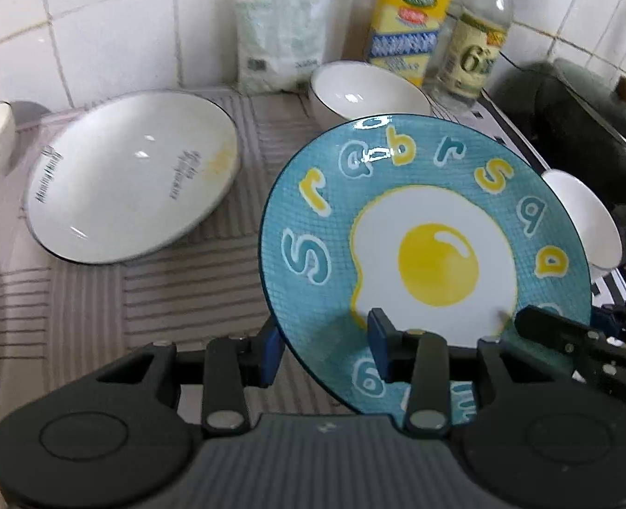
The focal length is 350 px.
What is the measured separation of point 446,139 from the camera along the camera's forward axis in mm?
207

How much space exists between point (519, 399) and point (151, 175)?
31.1 cm

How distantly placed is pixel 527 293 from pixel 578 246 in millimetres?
46

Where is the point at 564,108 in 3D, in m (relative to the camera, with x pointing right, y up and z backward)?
(0.350, 0.200, -0.358)

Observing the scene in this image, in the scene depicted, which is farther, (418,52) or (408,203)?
(418,52)

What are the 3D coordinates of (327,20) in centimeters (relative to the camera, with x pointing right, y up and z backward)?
(1.3, 25.1, -31.2)

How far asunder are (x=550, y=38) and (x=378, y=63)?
379 mm

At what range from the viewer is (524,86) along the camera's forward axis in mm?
497

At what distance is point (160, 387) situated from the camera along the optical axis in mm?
72

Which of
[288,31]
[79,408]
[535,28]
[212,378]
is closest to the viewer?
[79,408]

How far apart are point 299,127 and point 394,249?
0.660 ft

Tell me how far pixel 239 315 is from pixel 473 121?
384 millimetres

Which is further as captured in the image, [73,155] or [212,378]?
[73,155]

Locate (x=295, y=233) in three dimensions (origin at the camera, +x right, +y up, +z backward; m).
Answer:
(-0.009, 0.011, -0.174)

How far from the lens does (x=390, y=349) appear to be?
10.6cm

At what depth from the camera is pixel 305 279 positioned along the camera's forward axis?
0.166m

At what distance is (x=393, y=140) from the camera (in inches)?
8.13

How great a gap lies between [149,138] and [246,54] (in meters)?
0.134

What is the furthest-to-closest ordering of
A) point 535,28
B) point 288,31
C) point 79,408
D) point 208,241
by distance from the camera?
point 535,28 → point 288,31 → point 208,241 → point 79,408

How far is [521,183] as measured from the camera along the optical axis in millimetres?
198

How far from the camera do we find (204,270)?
246 millimetres

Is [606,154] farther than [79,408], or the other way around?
[606,154]

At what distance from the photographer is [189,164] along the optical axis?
28.9 cm
